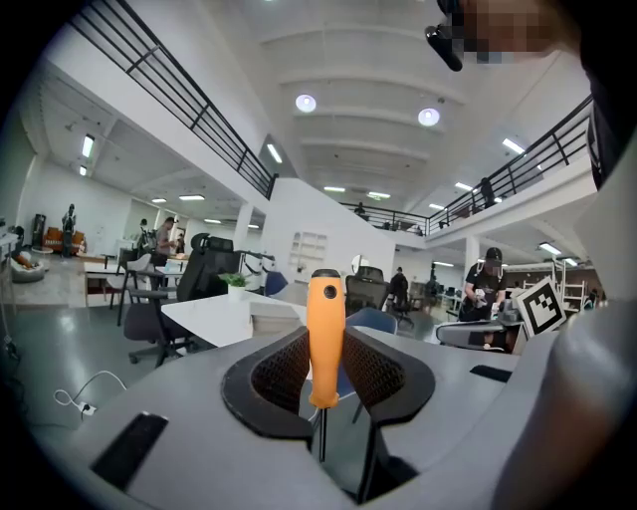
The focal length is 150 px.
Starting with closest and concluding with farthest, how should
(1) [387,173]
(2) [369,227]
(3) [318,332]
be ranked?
1. (3) [318,332]
2. (2) [369,227]
3. (1) [387,173]

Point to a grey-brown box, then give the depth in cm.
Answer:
[276, 319], 66.1 cm

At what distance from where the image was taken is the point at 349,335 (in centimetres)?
9.1

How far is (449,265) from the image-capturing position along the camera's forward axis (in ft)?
17.34

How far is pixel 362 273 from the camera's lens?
5.506 ft

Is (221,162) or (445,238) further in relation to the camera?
(445,238)

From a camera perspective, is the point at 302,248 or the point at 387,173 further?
the point at 387,173

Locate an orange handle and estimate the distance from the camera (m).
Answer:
(324,334), 0.094 m

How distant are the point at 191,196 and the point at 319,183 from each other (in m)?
5.98

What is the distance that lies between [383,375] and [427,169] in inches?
294.52

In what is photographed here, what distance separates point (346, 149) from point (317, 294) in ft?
22.09

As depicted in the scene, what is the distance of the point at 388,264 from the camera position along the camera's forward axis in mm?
3952

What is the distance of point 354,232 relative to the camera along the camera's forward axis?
4.08 meters

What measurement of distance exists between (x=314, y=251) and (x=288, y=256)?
0.73m

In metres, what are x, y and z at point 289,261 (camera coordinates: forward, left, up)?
(4.083, 0.930, -0.198)

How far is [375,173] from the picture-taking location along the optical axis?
612.7cm

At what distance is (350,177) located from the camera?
22.118 feet

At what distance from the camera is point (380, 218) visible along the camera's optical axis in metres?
5.71

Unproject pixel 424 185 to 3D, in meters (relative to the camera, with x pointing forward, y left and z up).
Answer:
(5.887, -4.724, 3.197)
